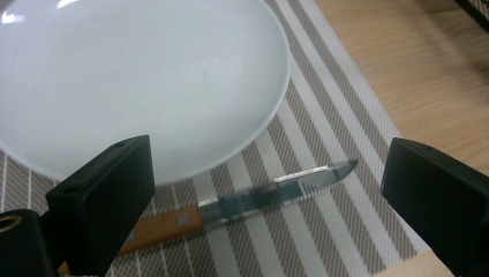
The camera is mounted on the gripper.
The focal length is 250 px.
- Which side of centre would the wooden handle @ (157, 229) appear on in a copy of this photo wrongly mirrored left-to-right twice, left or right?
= left
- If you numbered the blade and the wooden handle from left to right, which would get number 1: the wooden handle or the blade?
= the wooden handle
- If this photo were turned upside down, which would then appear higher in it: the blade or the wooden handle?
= the wooden handle
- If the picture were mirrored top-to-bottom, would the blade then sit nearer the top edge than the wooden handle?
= no
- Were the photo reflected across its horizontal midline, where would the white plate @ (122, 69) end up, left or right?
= left
